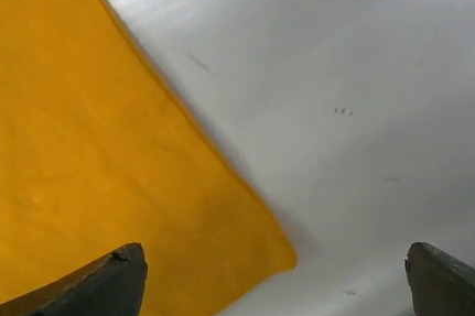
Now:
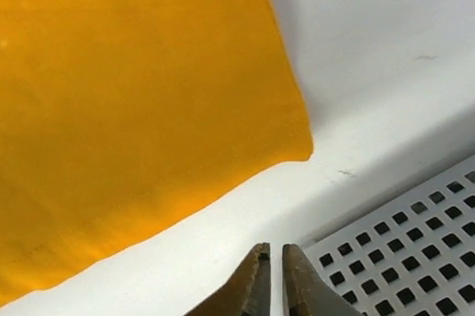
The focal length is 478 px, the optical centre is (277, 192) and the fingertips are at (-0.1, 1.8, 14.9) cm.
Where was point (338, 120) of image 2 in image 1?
[324, 241]
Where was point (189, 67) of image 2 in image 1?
[167, 201]
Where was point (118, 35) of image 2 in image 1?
[108, 184]
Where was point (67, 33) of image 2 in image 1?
[74, 187]
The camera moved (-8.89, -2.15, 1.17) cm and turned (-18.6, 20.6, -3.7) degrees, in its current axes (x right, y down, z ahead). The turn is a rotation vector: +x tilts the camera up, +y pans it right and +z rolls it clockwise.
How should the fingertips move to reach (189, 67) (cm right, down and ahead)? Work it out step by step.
Match in image 1: (167, 201)
Lens distortion: small
Without the rotation = (167, 201) rotated by (18.6, -20.6, 3.7) degrees = (-49, 11)
Parallax in x = -49 - 189 = -238 px
Pixels from centre = -49 - 277 = -326 px
Depth = (focal length · move right - pixels from centre · move ahead) / parallax = (478 · (-8.89) - (-326) · 1.17) / (-238) = (-4249.42 - (-381.42)) / (-238) = -3868 / (-238) = 16.3 cm
Right of the camera = (x - centre x) · depth / focal length = (189 - 277) · 16.3 / 478 = -3.0 cm
Down from the camera = (y - centre y) · depth / focal length = (67 - 192) · 16.3 / 478 = -4.3 cm
Offset = (right, down, depth) - fingertips = (-3.0, -4.3, 16.3) - (-0.1, 1.8, 14.9) = (-2.9, -6.1, 1.4) cm
Between the fingers? no
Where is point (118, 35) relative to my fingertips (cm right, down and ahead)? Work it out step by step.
Match in image 1: (108, 184)
Lens distortion: small
Without the rotation = (108, 184) rotated by (18.6, -20.6, 3.7) degrees = (-144, -24)
Parallax in x = -144 - 118 = -262 px
Pixels from centre = -144 - 277 = -421 px
Depth = (focal length · move right - pixels from centre · move ahead) / parallax = (478 · (-8.89) - (-421) · 1.17) / (-262) = (-4249.42 - (-492.57)) / (-262) = -3756.85 / (-262) = 14.3 cm
Right of the camera = (x - centre x) · depth / focal length = (118 - 277) · 14.3 / 478 = -4.8 cm
Down from the camera = (y - centre y) · depth / focal length = (35 - 192) · 14.3 / 478 = -4.7 cm
Offset = (right, down, depth) - fingertips = (-4.8, -4.7, 14.3) - (-0.1, 1.8, 14.9) = (-4.7, -6.5, -0.6) cm
Between the fingers? no
